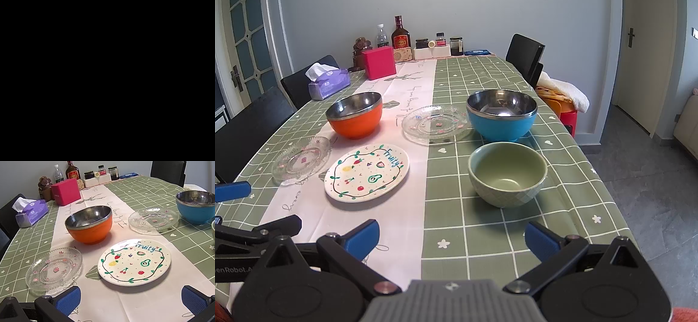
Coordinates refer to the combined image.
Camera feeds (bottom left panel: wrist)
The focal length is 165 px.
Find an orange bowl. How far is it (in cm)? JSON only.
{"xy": [89, 226], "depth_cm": 36.7}
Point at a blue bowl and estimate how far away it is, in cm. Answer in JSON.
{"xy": [198, 209], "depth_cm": 38.2}
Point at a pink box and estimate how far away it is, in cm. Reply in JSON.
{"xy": [66, 191], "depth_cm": 77.0}
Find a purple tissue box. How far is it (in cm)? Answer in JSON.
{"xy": [31, 212], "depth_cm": 63.7}
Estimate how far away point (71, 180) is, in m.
0.771
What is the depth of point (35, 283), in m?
0.322
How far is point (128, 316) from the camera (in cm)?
23.4
